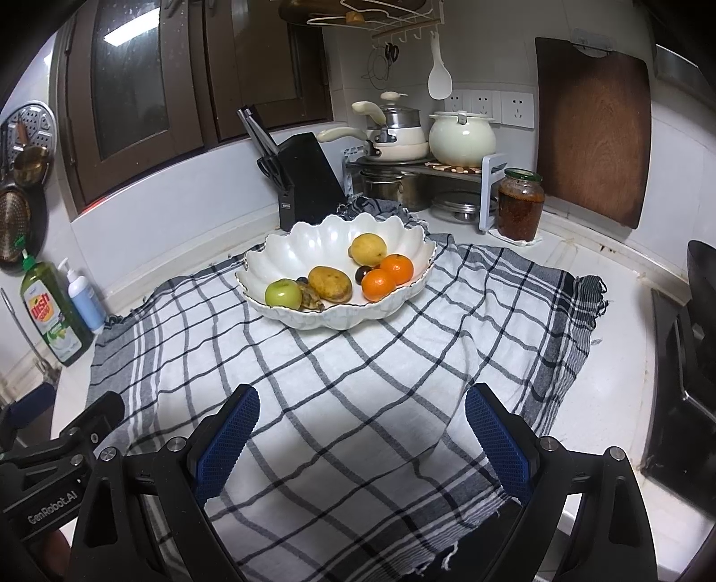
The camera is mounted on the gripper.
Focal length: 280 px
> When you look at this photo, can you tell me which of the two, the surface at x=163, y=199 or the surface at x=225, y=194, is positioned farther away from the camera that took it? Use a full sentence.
Comparing the surface at x=225, y=194 and the surface at x=163, y=199, the more distant object is the surface at x=225, y=194.
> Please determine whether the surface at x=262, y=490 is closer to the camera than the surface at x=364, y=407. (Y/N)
Y.
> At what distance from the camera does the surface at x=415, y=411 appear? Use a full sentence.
From the viewpoint of this photo, the surface at x=415, y=411 is 25 cm away.
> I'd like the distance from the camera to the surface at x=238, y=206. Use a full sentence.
From the viewpoint of this photo, the surface at x=238, y=206 is 61 cm away.
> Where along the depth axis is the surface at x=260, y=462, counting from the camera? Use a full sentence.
Relative to the camera, the surface at x=260, y=462 sits at a depth of 22 cm.
